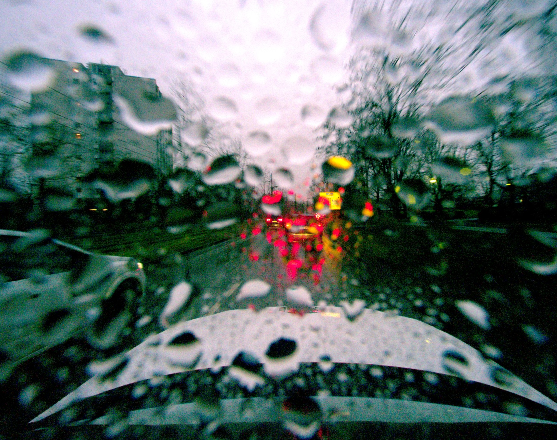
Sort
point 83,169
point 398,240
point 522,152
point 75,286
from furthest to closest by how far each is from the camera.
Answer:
point 83,169 > point 522,152 > point 398,240 > point 75,286

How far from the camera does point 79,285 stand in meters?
2.93

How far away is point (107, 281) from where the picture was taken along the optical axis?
3313mm

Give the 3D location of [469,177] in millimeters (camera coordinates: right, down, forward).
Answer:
(25607, -5594, 30880)

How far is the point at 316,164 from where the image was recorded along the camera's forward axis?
4114 centimetres

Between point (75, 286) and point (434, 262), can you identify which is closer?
point (75, 286)

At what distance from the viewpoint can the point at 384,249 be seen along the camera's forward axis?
8.70m

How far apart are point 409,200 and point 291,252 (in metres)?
35.1

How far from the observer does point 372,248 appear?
9.30m

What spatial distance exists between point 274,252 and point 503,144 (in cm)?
1920

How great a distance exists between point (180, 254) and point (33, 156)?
3169cm

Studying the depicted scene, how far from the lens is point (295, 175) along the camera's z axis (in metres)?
42.0

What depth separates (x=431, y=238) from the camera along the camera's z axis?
11.0 meters

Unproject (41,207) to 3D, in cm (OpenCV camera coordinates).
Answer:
(-2374, -125, 2626)

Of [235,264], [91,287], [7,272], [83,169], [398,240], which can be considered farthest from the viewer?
[83,169]

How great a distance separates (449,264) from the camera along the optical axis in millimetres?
6056

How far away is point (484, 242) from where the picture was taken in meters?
9.18

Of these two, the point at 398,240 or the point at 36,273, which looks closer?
the point at 36,273

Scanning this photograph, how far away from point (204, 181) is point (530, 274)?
3692cm

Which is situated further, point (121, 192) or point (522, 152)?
point (121, 192)

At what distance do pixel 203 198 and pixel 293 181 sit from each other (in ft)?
49.3

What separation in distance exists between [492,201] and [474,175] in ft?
18.9

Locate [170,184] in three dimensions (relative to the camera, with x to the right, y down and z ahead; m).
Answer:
(-12.36, -4.05, 28.90)
